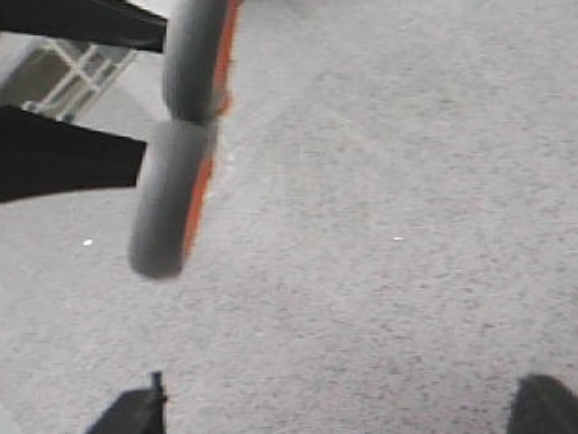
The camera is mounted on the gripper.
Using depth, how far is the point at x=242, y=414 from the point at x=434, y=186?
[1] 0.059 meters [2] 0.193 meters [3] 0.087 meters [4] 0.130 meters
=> 2
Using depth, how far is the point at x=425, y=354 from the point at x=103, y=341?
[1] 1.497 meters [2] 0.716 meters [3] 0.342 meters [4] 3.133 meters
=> 3
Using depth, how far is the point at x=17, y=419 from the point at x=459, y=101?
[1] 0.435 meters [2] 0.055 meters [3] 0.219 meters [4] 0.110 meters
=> 1
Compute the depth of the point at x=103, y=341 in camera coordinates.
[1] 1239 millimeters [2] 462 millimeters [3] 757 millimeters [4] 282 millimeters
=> 3
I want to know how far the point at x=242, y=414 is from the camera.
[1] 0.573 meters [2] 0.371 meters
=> 1
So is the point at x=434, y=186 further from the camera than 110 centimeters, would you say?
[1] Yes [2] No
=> 2
